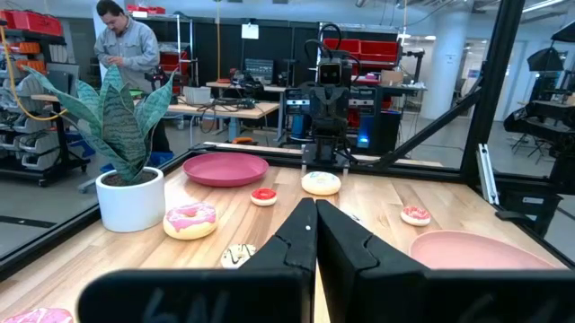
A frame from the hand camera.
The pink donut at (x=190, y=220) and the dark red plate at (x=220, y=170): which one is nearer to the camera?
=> pink donut
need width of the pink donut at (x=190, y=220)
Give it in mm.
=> 77
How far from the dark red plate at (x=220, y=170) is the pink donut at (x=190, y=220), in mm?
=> 271
